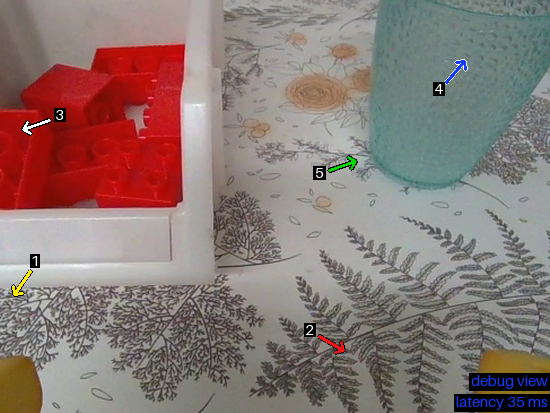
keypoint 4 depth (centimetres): 16.7
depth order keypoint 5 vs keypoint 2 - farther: keypoint 5
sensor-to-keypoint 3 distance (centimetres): 18.1
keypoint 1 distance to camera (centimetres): 18.4
